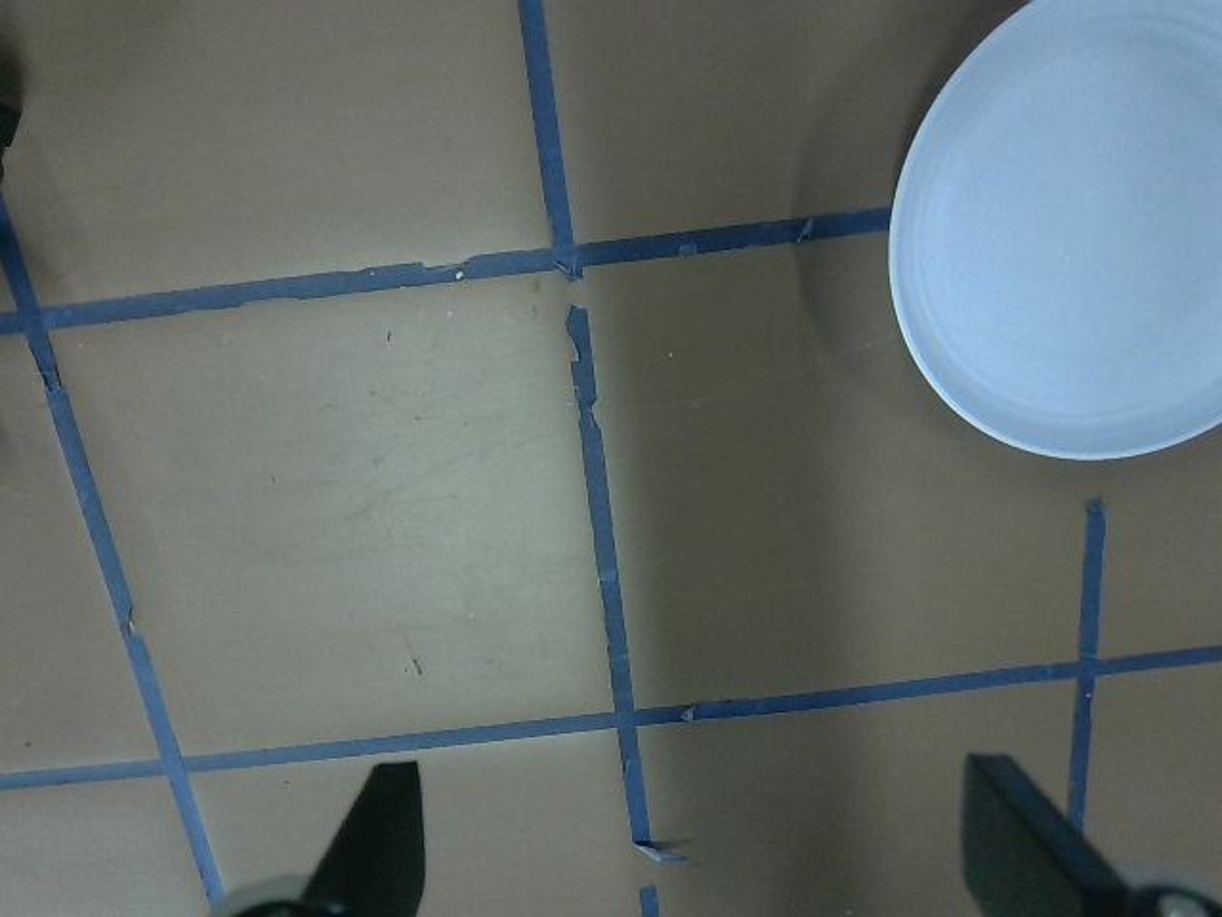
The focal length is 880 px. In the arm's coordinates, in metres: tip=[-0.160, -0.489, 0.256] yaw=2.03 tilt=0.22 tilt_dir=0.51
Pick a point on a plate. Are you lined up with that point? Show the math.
Plate: pixel (1058, 209)
Going straight down, the gripper lands at: (636, 404)
Error right in the picture ~ 0.185 m
Error up in the picture ~ 0.087 m
Picture right, in the arm's axes = (cos(yaw), sin(yaw)) = (cos(2.03), sin(2.03)) = (-0.443, 0.896)
Picture up, in the arm's axes = (-sin(yaw), cos(yaw)) = (-0.896, -0.443)
Move = error right * picture right + error up * picture up = 0.185 * (-0.443, 0.896) + 0.087 * (-0.896, -0.443) = (-0.160, 0.127) m
Target = tip + move = (-0.160, -0.489) + (-0.160, 0.127) = (-0.320, -0.362) m
Distance to move = sqrt((-0.160)**2 + 0.127**2) = 0.204 m
Lined up (within 0.02 m)? 0.204 >= 0.02, so no
